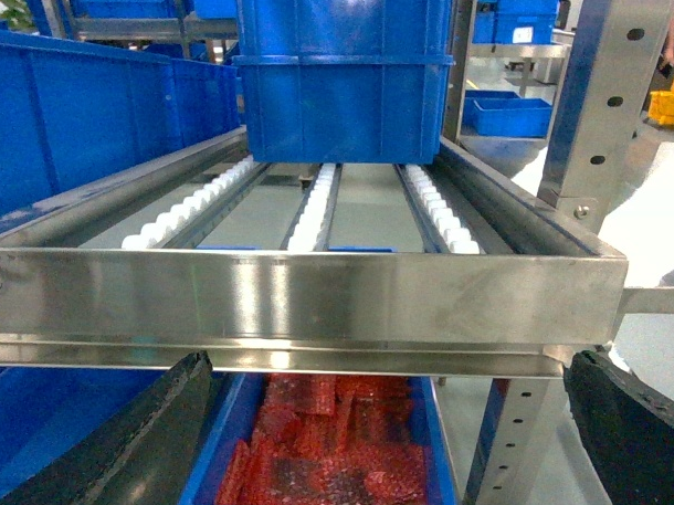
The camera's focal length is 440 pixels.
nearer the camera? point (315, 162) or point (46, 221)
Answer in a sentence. Checking point (315, 162) against point (46, 221), the one with less depth is point (46, 221).
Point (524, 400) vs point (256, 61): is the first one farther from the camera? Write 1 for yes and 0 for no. 0
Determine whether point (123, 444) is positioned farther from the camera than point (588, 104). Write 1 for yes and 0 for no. 0
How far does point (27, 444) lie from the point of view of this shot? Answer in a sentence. From the lens, point (27, 444) is about 0.860 m away.
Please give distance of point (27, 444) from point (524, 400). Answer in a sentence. The distance from point (27, 444) to point (524, 400) is 0.913 m.
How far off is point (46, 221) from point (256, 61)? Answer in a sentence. Point (46, 221) lies at a distance from point (256, 61) of about 0.448 m.
